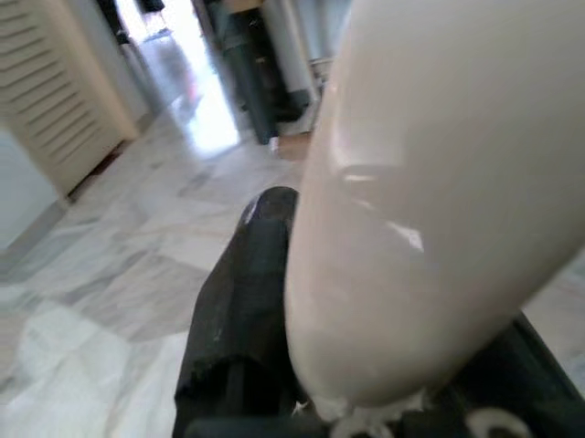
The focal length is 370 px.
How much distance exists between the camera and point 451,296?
6.5 centimetres

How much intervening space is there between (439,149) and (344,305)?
3.4 cm

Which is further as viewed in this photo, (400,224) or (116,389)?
(116,389)

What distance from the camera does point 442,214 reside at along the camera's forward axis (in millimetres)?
62

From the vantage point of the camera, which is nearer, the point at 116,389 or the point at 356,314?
the point at 356,314

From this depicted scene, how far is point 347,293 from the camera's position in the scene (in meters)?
0.071

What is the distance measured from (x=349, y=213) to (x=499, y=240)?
0.083 feet

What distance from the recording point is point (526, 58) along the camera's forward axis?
0.187 ft

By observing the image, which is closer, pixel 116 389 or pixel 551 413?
pixel 551 413

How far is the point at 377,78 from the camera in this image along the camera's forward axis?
64 millimetres

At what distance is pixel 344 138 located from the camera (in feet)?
0.222

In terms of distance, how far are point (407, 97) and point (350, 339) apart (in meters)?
0.047

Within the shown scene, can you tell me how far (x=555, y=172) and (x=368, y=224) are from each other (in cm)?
3.0

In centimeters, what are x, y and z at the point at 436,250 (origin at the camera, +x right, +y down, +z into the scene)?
(2.4, 0.6, 6.4)

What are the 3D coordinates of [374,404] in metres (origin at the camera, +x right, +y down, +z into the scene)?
(0.017, 0.040, 0.077)

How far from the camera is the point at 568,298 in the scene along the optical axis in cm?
83.2

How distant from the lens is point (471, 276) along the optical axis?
0.063m
